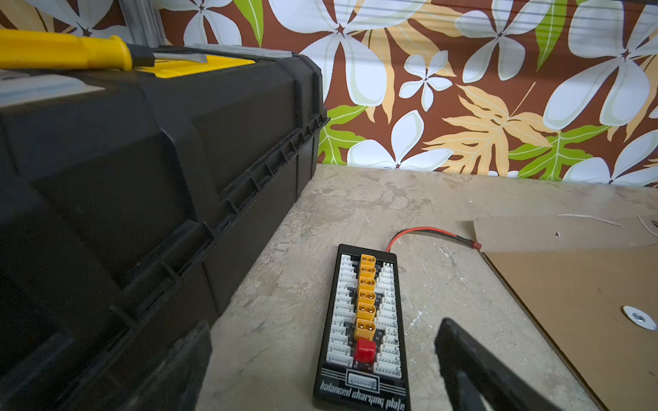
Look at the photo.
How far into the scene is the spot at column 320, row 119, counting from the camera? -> The z-distance from the camera to the spot at column 320, row 119 is 35.1 cm.
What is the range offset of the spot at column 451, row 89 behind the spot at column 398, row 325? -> The front-to-back separation from the spot at column 398, row 325 back to the spot at column 451, row 89 is 23.8 cm.
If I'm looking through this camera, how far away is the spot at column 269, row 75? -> The spot at column 269, row 75 is at a depth of 22.4 cm.
